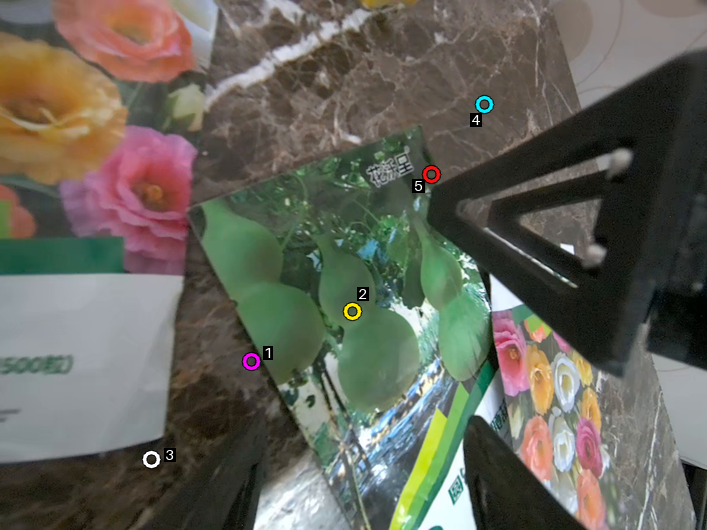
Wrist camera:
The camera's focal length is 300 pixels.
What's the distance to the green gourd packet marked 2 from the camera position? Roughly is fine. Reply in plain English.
From the lens, the green gourd packet marked 2 is about 12 centimeters away.
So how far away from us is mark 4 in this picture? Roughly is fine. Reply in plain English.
From the viewpoint of this photo, mark 4 is 19 centimeters away.
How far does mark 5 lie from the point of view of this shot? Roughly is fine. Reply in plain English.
Measured from the camera, mark 5 is 15 centimeters away.
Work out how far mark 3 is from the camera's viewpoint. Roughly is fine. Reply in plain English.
The depth of mark 3 is 9 centimeters.
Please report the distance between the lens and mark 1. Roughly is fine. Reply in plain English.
Relative to the camera, mark 1 sits at a depth of 10 centimeters.
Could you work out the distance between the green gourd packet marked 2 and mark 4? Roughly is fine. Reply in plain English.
The green gourd packet marked 2 and mark 4 sit about 16 centimeters from each other.
